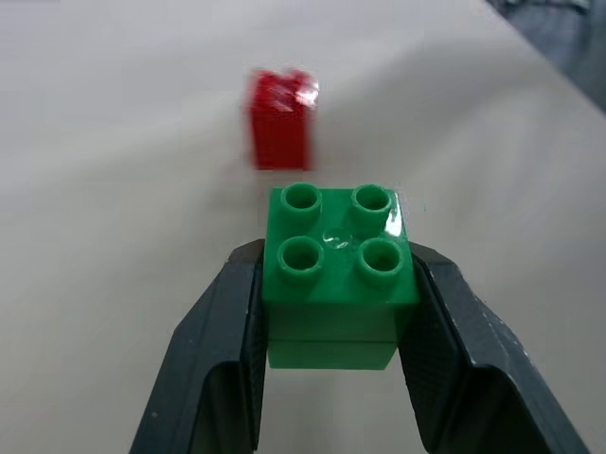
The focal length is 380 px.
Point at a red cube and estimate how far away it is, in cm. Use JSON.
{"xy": [280, 118], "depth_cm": 17.9}
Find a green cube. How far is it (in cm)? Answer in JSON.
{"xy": [333, 274], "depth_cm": 7.8}
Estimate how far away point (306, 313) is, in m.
0.08
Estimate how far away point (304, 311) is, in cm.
7.7
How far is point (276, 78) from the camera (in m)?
0.19
